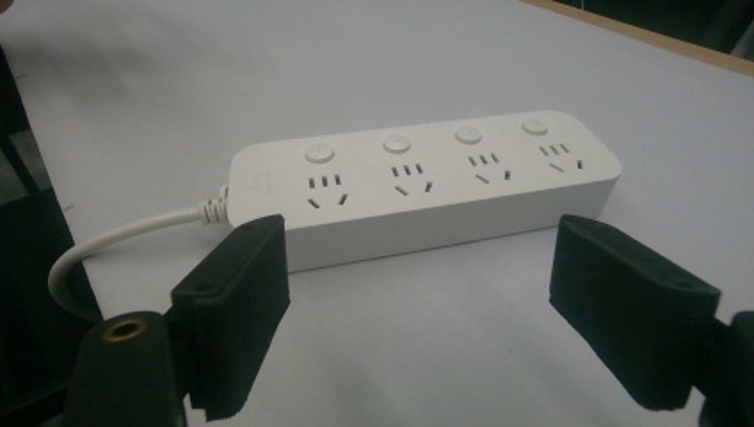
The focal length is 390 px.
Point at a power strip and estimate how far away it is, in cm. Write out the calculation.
Pixel: (397, 191)
Edge pixels: (227, 213), (620, 167)
Size in pixels = sqrt((620 - 227)**2 + (213 - 167)**2) = 396 px
Real size ~ 20.0 cm
Depth = focal length * real size / size in pixels = 390 * 20.0 / 396 = 19.7 cm
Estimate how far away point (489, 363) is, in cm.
16.2
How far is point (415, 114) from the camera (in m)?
0.30
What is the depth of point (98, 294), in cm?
18.0
